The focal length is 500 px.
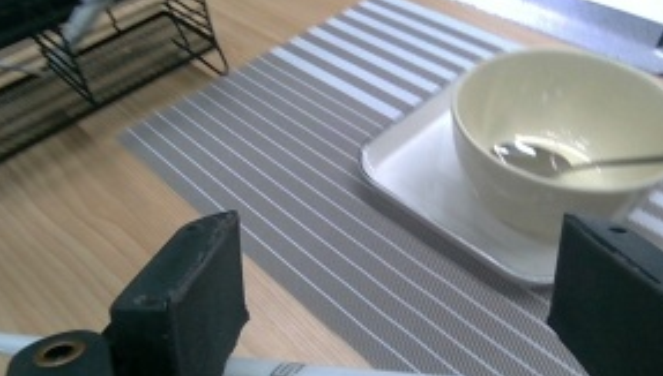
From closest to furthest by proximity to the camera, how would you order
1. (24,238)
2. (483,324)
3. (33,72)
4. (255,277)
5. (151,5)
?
(483,324)
(255,277)
(24,238)
(33,72)
(151,5)

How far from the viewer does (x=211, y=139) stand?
14.62 inches

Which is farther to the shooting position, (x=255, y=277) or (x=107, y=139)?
(x=107, y=139)

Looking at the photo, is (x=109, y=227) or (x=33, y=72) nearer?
(x=109, y=227)

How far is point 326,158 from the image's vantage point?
35.0 centimetres

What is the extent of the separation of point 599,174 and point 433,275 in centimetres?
11.5

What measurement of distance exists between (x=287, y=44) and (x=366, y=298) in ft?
0.89

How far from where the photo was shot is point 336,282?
0.28 meters

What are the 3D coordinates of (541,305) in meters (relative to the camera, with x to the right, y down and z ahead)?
(0.112, 0.063, 0.258)

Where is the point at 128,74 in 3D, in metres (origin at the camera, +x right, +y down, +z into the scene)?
(-0.171, -0.095, 0.437)

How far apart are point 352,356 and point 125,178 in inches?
8.02

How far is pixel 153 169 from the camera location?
35.4 cm

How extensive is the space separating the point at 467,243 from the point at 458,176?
66 mm

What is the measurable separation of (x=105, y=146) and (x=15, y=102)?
0.345ft

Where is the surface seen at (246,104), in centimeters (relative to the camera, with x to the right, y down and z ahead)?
(-6.6, -6.4, 39.8)

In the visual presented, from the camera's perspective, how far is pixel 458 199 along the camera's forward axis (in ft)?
1.02

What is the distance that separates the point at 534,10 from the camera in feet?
5.56

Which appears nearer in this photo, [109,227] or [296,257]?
[296,257]

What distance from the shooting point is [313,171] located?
341mm

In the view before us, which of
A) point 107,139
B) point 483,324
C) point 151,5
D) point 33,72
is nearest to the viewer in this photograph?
point 483,324

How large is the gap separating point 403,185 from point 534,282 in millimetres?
104

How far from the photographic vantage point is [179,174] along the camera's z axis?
349mm

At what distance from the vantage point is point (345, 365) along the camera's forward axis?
244mm
